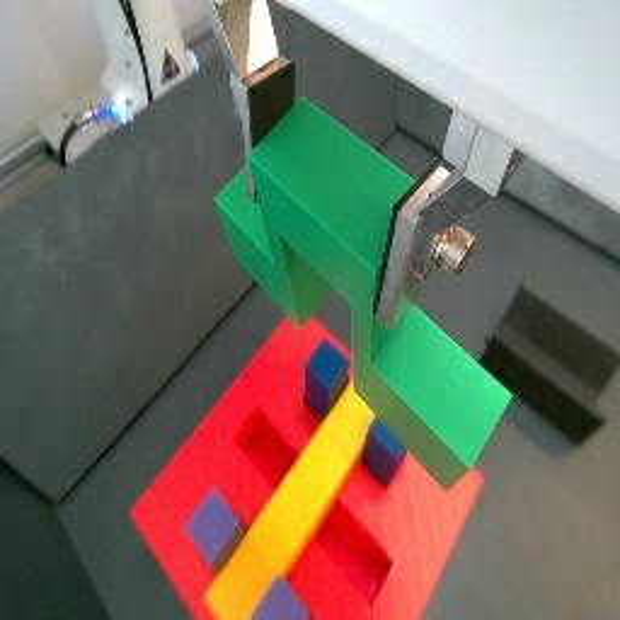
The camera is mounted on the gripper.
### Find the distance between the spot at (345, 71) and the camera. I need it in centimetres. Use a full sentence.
In this image, the depth of the spot at (345, 71) is roughly 58.6 centimetres.

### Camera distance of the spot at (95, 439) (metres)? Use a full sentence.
Seen from the camera, the spot at (95, 439) lies at a depth of 0.411 metres.

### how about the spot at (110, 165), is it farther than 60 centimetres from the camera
no

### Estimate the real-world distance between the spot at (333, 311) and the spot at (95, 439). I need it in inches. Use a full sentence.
The Euclidean distance from the spot at (333, 311) to the spot at (95, 439) measures 11.8 inches.

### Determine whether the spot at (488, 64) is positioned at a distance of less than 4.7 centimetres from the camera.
no

